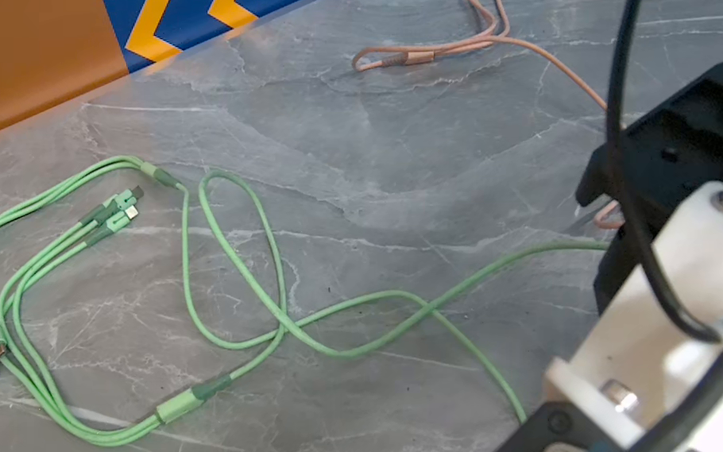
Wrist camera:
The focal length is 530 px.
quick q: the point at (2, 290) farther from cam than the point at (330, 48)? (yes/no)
no
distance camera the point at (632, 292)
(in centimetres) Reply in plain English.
11.0 cm, roughly.
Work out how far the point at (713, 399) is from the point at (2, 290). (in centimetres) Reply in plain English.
My estimate is 34.8 cm.
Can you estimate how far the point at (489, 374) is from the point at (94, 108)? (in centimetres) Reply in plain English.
Around 36.0 cm, point to point.
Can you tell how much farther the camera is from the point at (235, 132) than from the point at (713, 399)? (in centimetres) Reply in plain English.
by 32.5 cm
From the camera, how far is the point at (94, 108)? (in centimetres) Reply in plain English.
It's about 43.0 cm away.
